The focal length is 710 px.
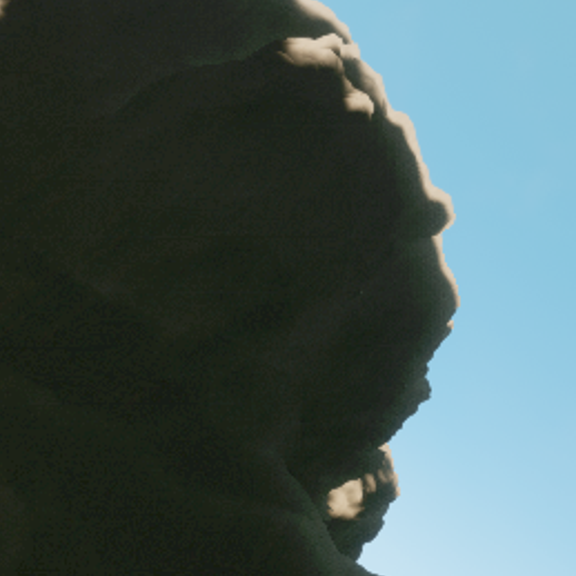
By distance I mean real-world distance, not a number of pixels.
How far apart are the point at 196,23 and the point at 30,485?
20182 millimetres

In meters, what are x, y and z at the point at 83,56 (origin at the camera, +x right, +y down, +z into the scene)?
(-8.38, -9.38, 30.06)

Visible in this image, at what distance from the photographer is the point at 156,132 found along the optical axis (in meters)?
29.9

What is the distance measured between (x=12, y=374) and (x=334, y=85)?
59.4ft

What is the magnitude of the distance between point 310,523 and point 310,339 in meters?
9.57

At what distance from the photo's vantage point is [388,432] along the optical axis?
44.2m

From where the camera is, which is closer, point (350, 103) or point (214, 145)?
point (214, 145)

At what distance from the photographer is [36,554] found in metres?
23.1

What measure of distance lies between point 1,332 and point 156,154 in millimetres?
9656

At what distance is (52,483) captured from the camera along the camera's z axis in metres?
25.4

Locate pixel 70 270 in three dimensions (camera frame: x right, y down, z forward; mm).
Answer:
(-9970, -732, 32843)

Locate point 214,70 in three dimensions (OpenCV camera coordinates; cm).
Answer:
(-300, -882, 2988)

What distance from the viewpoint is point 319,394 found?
40725 mm

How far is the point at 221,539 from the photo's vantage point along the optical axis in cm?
3005

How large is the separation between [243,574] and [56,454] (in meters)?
9.67

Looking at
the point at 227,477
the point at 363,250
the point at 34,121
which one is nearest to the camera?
the point at 34,121

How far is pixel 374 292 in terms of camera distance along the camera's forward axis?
41.5 m

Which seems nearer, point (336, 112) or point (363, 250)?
point (336, 112)

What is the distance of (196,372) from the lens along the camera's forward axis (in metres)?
33.5

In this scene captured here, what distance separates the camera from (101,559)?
25.6 m

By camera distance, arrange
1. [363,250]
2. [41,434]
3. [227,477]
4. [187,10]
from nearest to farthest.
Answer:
[41,434] < [187,10] < [227,477] < [363,250]

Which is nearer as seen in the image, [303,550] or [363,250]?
[303,550]

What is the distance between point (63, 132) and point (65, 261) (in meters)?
5.91
